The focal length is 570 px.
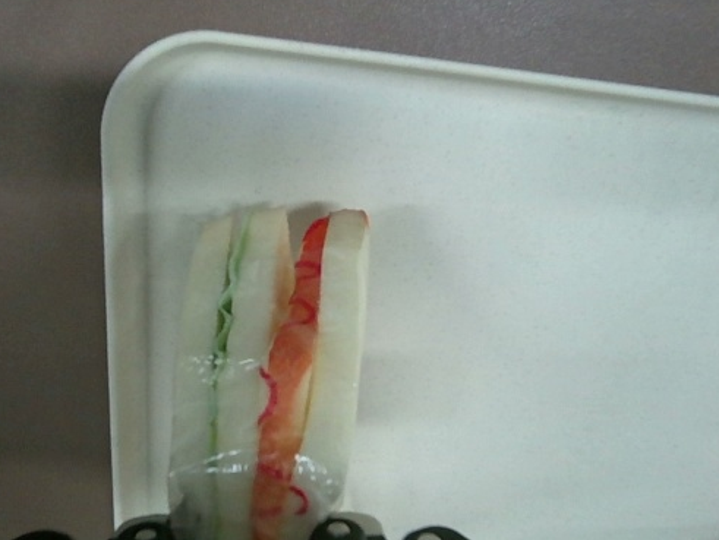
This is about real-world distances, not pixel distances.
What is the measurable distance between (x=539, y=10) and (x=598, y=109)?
0.038 m

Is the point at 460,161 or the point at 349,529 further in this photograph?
the point at 460,161

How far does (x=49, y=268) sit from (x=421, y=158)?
5.38 inches

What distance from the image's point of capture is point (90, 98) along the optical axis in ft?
0.590

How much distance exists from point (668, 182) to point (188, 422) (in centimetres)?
17.7

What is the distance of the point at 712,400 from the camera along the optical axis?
0.765 feet

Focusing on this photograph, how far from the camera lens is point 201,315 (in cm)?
14.0

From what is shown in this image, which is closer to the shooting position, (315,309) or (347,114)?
(315,309)

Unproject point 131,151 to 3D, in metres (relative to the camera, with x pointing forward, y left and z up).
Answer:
(0.182, 0.075, 0.039)

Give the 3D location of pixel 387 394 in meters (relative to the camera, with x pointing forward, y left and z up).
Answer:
(0.222, -0.011, -0.048)

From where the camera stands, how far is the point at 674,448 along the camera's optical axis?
0.240 meters

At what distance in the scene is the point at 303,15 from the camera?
0.578 feet

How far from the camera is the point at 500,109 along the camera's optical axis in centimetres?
18.9

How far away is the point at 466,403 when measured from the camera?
226 mm

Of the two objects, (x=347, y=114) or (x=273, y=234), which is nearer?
(x=273, y=234)

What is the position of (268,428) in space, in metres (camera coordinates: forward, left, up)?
(0.121, 0.020, -0.034)

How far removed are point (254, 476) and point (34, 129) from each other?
5.50 inches

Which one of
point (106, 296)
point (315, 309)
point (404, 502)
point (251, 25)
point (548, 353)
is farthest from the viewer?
point (404, 502)

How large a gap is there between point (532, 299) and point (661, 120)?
0.243ft

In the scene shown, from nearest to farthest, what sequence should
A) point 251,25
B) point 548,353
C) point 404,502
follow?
point 251,25
point 548,353
point 404,502

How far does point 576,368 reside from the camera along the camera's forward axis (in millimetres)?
223

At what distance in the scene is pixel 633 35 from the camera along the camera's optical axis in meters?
0.185

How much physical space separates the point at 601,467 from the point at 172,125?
0.708 ft
